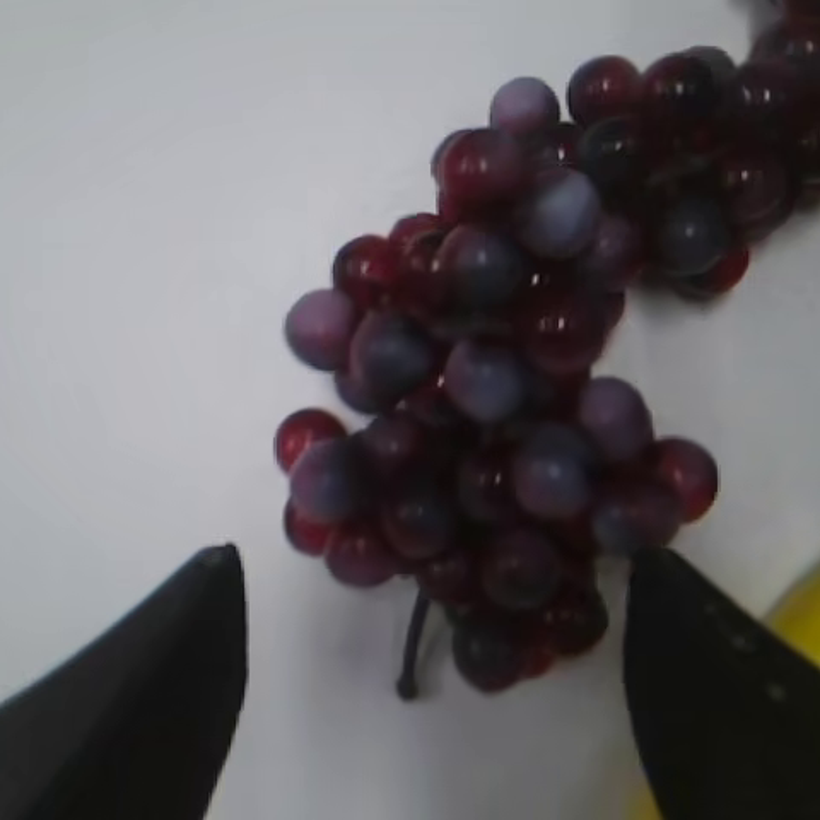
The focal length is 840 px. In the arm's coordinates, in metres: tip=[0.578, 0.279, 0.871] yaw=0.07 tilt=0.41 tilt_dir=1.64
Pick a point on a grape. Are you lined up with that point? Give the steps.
Grape: at (528, 393)
Going straight down, the gripper lands at: (432, 551)
Error right in the picture ≈ 0.019 m
Error up in the picture ≈ 0.034 m
Picture right, in the arm's axes = (cos(yaw), sin(yaw)) = (cos(0.07), sin(0.07)) = (0.998, 0.070)
Picture up, in the arm's axes = (-sin(yaw), cos(yaw)) = (-0.070, 0.998)
Move = error right · picture right + error up · picture up = 0.019 · (0.998, 0.070) + 0.034 · (-0.070, 0.998) = (0.017, 0.035) m
Target = tip + move = (0.578, 0.279) + (0.017, 0.035) = (0.595, 0.314) m
Length of the move = √(0.017² + 0.035²) = 0.039 m
Lined up (within 0.02 m)? 0.039 ≥ 0.02, so no
